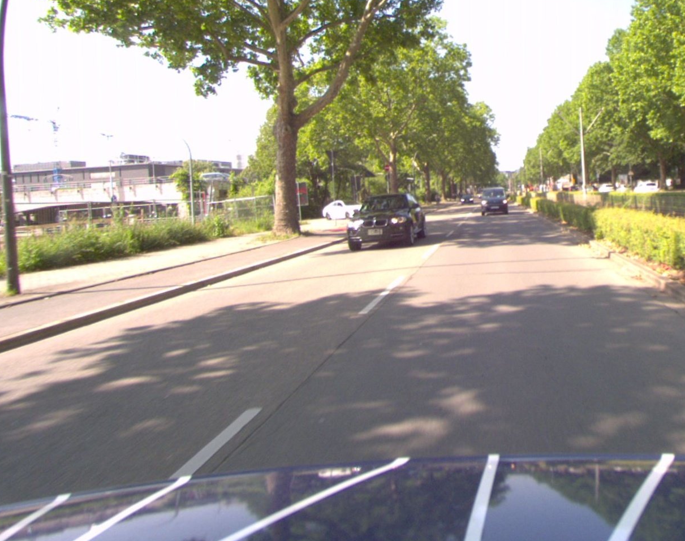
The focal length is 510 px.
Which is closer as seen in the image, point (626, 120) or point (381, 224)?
point (381, 224)

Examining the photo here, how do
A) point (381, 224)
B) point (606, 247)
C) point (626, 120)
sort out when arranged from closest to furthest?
point (606, 247)
point (381, 224)
point (626, 120)

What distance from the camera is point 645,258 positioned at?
8141 mm

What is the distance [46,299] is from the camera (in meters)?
11.8

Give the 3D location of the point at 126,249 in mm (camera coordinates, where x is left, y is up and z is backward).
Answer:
(6409, 841, -19261)

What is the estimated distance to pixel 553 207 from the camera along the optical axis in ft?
75.0

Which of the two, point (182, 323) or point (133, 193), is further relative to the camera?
point (133, 193)

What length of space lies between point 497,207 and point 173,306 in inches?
985

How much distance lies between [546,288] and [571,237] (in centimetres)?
829

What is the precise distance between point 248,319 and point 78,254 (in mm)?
10770

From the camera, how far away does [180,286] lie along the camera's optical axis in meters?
12.4

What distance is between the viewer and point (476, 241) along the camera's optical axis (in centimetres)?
1793

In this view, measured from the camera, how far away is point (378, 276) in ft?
36.9

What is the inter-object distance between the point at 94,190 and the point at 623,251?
4566 centimetres

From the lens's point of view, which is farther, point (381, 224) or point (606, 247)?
point (381, 224)

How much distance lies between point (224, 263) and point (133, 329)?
7.11 meters

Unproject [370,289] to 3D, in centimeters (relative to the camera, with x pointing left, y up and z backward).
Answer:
(-63, -34, -982)

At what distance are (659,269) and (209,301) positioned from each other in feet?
26.9

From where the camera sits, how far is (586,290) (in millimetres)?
7998

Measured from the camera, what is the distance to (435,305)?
7.78m

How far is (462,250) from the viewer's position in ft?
47.8

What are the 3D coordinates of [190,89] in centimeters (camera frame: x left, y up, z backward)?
(736, 947, -2902)

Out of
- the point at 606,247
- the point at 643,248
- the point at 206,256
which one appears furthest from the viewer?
the point at 206,256
